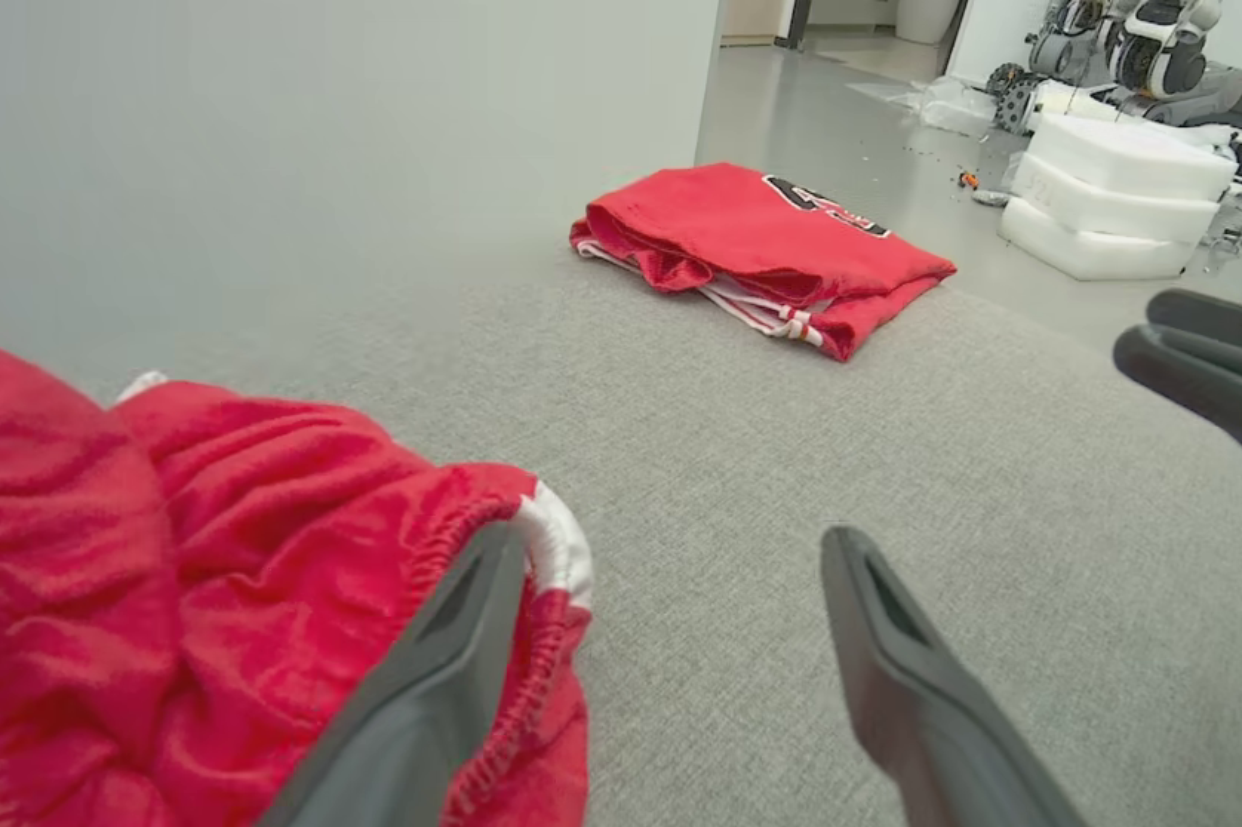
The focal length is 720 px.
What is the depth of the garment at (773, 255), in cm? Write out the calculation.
Physical size ≈ 17.8 cm
Edges: (615, 191), (902, 308)
Size in pixels = √((902 - 615)² + (308 - 191)²) = 310 px
Depth = focal length · physical size / size in pixels = 720 · 17.8 / 310 = 41.3 cm
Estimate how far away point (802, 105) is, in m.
2.641
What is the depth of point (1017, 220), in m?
1.728
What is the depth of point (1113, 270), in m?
1.651
